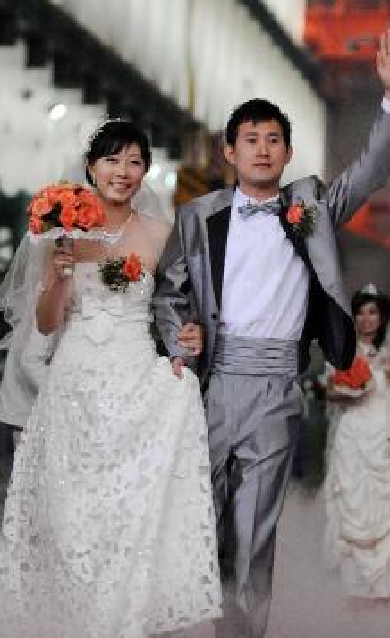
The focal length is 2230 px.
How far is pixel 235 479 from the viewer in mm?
6690

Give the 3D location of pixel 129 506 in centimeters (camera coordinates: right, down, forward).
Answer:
(-19, 54, 646)

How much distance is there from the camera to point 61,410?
6678 mm

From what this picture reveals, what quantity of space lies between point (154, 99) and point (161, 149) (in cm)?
87

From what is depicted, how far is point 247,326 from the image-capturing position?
21.8 ft

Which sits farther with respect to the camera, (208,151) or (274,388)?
(208,151)

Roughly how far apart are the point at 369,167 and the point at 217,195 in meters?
0.51

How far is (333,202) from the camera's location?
21.7 ft

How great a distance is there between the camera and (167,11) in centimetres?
2887

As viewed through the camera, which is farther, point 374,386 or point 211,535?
point 374,386

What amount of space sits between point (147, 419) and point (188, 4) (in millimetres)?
23886

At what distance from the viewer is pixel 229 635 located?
21.4 feet

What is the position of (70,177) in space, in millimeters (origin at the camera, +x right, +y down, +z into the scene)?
(-464, -527, 8323)

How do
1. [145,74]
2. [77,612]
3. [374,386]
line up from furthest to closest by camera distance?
[145,74] → [374,386] → [77,612]

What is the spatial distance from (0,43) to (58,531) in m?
14.9

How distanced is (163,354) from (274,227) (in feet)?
1.69

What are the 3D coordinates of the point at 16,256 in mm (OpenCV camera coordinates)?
(-622, -219, 7799)

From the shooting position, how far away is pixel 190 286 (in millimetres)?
6742

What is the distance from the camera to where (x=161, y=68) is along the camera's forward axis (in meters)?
28.4

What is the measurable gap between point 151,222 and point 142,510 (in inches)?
41.1

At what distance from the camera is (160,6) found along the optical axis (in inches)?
1112

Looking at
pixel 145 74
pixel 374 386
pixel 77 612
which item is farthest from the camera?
pixel 145 74

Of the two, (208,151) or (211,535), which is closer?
(211,535)
